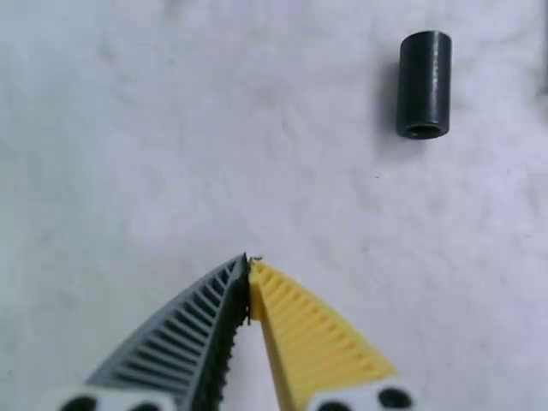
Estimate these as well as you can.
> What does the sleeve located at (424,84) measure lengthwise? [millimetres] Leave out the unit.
37
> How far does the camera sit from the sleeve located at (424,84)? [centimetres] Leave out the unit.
13.2
